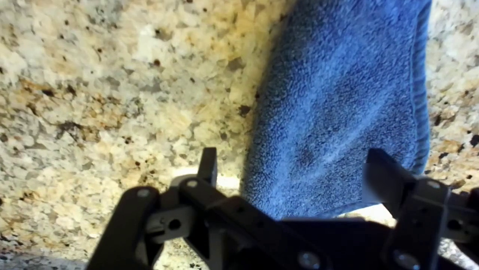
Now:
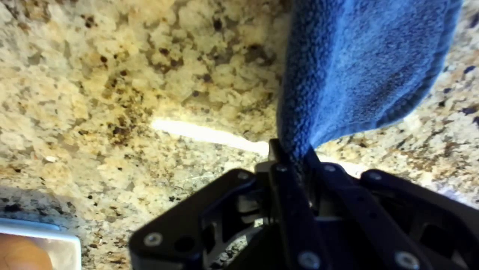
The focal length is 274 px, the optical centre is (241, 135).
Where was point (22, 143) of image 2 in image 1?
[72, 224]
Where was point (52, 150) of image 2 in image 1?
[95, 229]
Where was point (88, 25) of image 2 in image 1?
[127, 142]
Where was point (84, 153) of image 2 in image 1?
hidden
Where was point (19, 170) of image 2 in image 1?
[68, 244]
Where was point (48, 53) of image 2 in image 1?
[96, 161]
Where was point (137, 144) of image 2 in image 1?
hidden
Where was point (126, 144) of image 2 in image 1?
hidden
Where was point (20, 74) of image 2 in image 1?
[75, 176]
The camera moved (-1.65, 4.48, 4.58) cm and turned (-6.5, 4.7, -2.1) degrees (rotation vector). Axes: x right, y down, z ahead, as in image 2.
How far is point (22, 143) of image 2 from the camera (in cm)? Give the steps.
Match in image 1: (72, 224)
Lens distortion: small
Without the rotation = (72, 224) rotated by (6.5, -4.7, 2.1) degrees = (42, 188)
Parallax in y = 188 - 143 = 45 px
Pixels from centre = 188 - 135 = 53 px
Depth = (focal length * move down - pixels from centre * move ahead) / parallax = (274 * 4.48 - 53 * 4.58) / 45 = (1227.52 - 242.74) / 45 = 984.78 / 45 = 21.9 cm
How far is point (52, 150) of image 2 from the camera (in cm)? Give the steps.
Match in image 1: (95, 229)
Lens distortion: small
Without the rotation = (95, 229) rotated by (6.5, -4.7, 2.1) degrees = (67, 193)
Parallax in y = 193 - 150 = 43 px
Pixels from centre = 193 - 135 = 58 px
Depth = (focal length * move down - pixels from centre * move ahead) / parallax = (274 * 4.48 - 58 * 4.58) / 43 = (1227.52 - 265.64) / 43 = 961.88 / 43 = 22.4 cm
